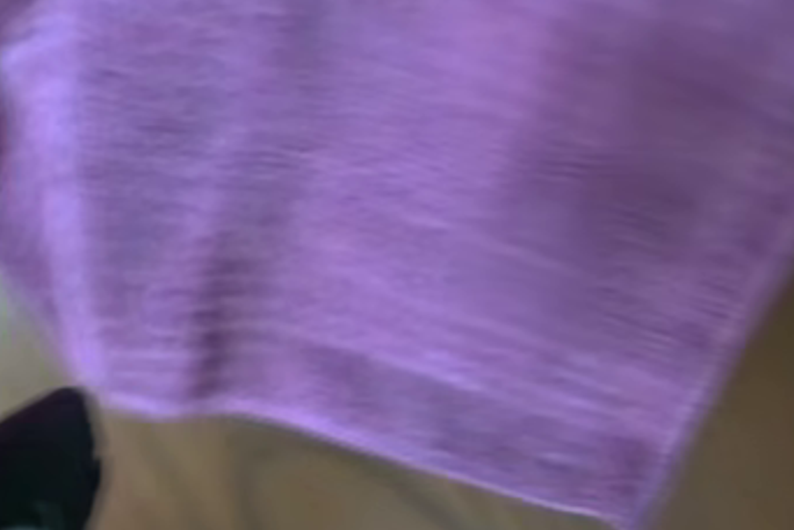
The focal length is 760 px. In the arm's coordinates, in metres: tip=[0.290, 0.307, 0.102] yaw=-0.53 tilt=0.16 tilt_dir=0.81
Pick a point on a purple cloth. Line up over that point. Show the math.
Purple cloth: pixel (472, 159)
Where the gripper would land: (428, 185)
Error right in the picture ~ 0.011 m
Error up in the picture ~ 0.007 m
Picture right, in the arm's axes = (cos(yaw), sin(yaw)) = (cos(-0.53), sin(-0.53)) = (0.863, -0.506)
Picture up, in the arm's axes = (-sin(yaw), cos(yaw)) = (0.506, 0.863)
Move = error right * picture right + error up * picture up = 0.011 * (0.863, -0.506) + 0.007 * (0.506, 0.863) = (0.013, 0.000) m
Goal = tip + move = (0.290, 0.307) + (0.013, 0.000) = (0.303, 0.307) m
Length of the move = sqrt(0.013**2 + 0.000**2) = 0.013 m
Lined up before moving (within 0.02 m)? 0.013 < 0.02, so yes
